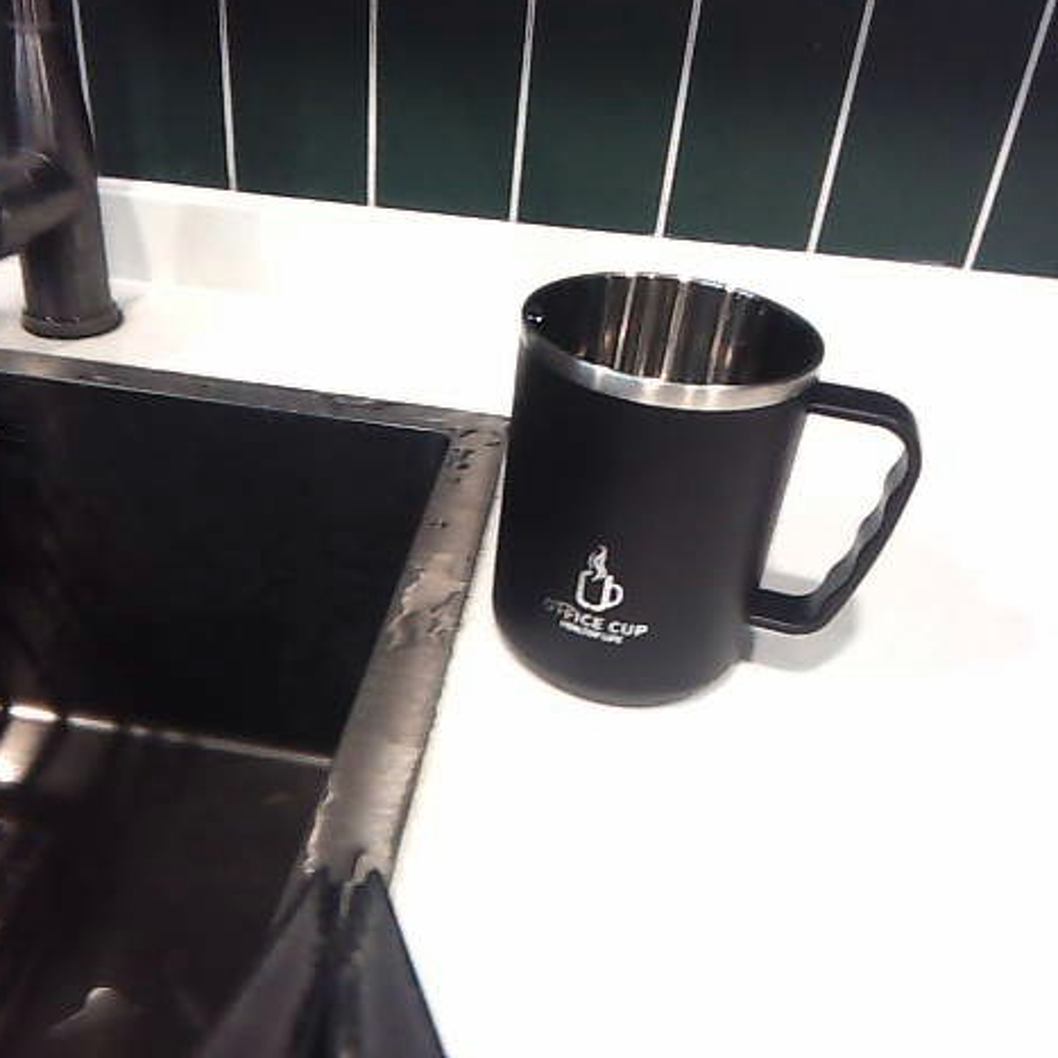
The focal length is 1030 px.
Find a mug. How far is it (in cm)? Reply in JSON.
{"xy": [664, 395], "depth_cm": 25.6}
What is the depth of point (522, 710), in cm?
31.3
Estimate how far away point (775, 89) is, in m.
0.495
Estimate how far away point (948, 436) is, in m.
0.489
